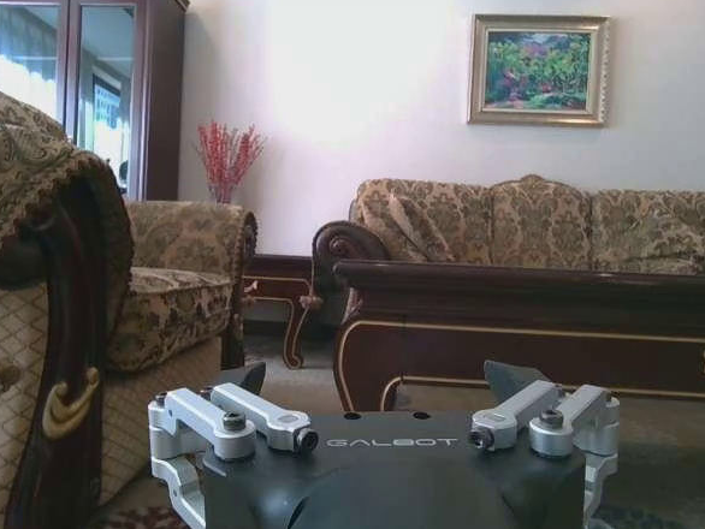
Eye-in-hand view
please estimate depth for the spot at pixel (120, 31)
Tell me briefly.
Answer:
Estimated at 8.6 feet.
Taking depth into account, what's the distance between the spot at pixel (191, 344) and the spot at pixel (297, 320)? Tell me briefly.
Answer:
Straight line: 3.2 feet.
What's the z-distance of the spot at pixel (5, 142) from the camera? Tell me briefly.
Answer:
Maybe 1.9 feet.
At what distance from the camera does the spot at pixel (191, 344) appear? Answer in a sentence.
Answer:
The spot at pixel (191, 344) sits about 3.7 feet away.
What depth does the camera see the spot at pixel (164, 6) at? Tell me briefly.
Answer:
Roughly 8.9 feet.
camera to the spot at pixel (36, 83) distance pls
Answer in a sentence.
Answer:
It's roughly 8.8 feet from the lens.
